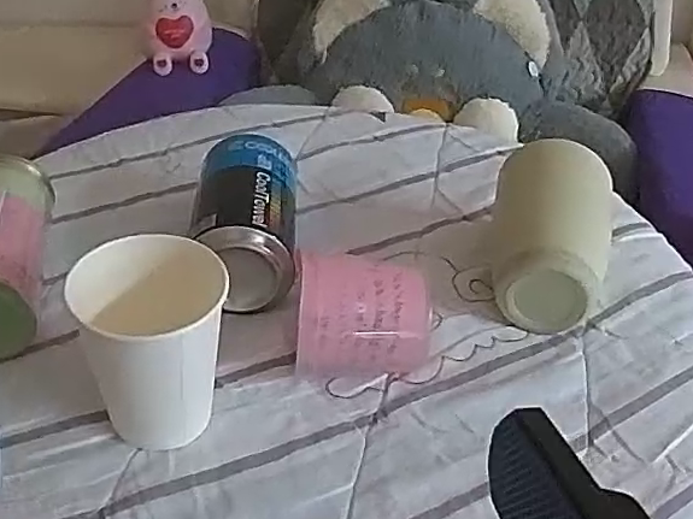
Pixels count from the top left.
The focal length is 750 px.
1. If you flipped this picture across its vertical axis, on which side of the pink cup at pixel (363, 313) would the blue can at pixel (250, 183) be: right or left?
Right.
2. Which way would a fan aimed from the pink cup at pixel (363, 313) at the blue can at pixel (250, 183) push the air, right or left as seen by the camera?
Left.
